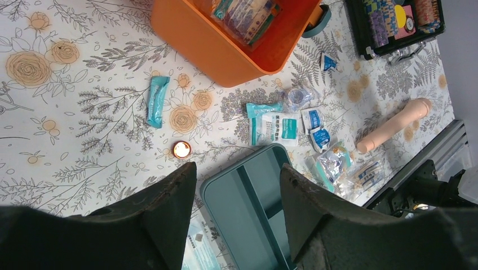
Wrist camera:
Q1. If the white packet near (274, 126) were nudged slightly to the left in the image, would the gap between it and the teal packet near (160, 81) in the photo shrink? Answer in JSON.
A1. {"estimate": "yes"}

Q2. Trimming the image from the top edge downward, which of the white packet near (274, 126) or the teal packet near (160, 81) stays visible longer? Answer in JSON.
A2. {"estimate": "the white packet"}

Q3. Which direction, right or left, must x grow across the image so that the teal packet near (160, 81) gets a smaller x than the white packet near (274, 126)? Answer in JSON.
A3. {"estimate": "right"}

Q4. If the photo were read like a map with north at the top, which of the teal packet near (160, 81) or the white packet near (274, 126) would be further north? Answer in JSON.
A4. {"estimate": "the teal packet"}

